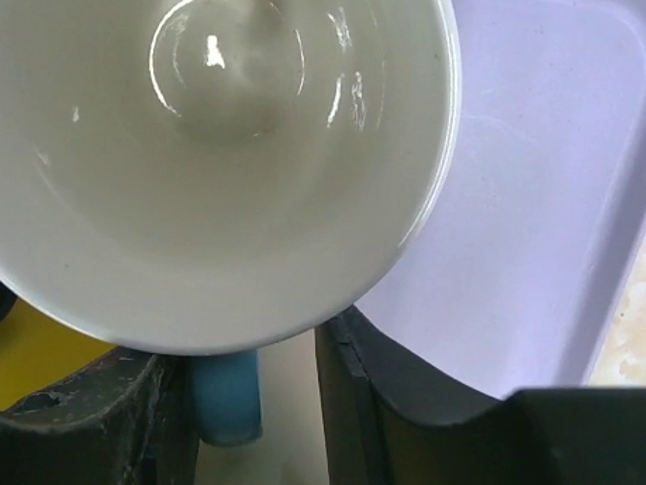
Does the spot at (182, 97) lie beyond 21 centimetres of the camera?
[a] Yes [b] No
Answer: b
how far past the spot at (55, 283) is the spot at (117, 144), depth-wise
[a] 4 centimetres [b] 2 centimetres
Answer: b
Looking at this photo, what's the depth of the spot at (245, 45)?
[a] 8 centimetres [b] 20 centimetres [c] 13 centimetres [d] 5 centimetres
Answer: c
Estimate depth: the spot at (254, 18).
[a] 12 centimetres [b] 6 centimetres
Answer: a
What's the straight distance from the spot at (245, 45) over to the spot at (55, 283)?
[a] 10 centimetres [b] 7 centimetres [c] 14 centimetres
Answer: b
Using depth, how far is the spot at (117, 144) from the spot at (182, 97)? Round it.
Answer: 2 centimetres.
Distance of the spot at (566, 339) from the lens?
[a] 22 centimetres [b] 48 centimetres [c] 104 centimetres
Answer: a
